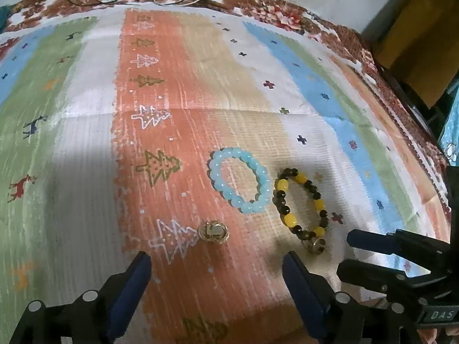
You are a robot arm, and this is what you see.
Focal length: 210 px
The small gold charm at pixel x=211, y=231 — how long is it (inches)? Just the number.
1.1
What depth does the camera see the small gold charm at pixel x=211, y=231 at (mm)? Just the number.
180
